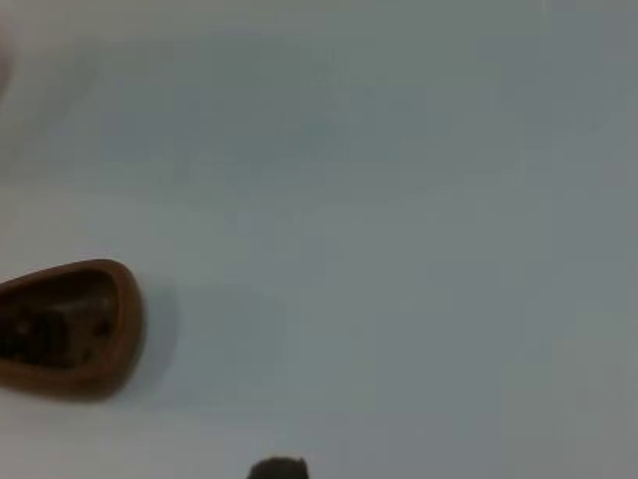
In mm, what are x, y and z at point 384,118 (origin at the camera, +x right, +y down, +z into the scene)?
(39, -73, 580)

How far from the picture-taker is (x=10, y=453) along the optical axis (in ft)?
1.463

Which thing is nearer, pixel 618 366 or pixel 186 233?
pixel 618 366

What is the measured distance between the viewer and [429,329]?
0.472 meters

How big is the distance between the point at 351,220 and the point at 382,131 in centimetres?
7.5

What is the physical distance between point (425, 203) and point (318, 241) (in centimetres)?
6.4

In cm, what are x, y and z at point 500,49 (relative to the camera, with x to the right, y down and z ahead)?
(11.6, -12.2, 61.4)

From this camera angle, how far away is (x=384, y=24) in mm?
643

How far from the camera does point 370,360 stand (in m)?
0.463

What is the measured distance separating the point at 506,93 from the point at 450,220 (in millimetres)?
112

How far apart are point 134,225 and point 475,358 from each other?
205 mm

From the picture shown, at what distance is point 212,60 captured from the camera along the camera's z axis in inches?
24.76

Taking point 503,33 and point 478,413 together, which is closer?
point 478,413

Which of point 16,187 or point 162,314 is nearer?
point 162,314

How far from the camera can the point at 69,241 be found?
1.744 feet

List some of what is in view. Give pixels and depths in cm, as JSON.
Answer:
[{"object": "cup", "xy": [46, 327], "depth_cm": 47.9}]

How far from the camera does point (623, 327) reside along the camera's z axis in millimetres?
464

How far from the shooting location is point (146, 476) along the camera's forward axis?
43.2cm
